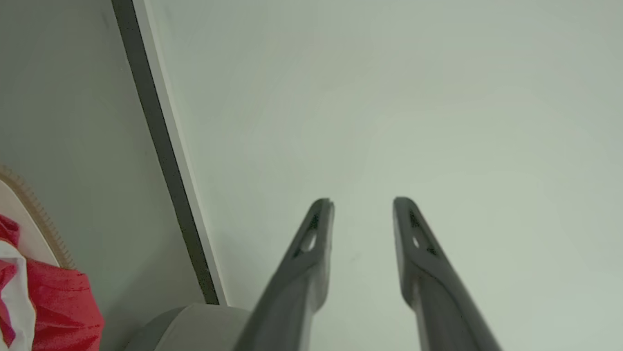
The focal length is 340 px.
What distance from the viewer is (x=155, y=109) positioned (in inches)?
28.71

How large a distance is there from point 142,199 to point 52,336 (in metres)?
0.365

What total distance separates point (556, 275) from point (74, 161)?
1026mm

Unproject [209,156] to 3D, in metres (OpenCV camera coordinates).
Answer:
(-0.219, -0.043, 0.770)

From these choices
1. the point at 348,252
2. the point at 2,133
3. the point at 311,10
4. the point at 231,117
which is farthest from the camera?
the point at 348,252

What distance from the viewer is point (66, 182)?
0.577 metres

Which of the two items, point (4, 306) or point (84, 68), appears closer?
point (4, 306)

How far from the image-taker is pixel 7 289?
37.4cm

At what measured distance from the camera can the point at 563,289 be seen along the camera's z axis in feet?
2.475

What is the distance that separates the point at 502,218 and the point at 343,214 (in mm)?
356

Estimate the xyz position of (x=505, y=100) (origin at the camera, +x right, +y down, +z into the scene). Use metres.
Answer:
(0.356, -0.140, 0.576)

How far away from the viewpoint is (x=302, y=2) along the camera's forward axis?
1.887 ft

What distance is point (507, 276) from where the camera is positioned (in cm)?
77.1

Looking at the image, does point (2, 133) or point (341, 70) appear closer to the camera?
point (2, 133)

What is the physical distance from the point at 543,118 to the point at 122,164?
2.647ft

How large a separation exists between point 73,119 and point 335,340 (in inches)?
33.93

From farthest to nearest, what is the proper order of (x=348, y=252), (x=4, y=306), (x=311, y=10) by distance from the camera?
(x=348, y=252) > (x=311, y=10) > (x=4, y=306)

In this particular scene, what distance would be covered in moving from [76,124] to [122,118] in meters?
0.102

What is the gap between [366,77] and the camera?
0.613m

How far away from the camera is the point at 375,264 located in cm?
83.3

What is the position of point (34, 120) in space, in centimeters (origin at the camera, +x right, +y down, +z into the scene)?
(-39.4, -7.8, 52.0)

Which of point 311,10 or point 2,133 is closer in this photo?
point 2,133

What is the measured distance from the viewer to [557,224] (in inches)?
26.55
